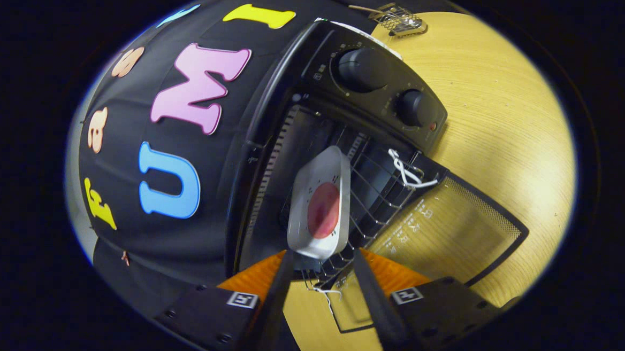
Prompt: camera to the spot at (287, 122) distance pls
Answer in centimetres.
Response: 11.0 cm.

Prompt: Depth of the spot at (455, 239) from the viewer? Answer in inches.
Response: 4.9 in.

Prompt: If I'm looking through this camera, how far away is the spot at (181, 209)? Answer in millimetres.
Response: 559 mm.

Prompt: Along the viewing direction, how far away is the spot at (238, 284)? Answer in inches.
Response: 3.1 in.

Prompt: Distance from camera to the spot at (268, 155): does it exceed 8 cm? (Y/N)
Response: Y.

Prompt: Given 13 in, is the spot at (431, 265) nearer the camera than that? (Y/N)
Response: Y.

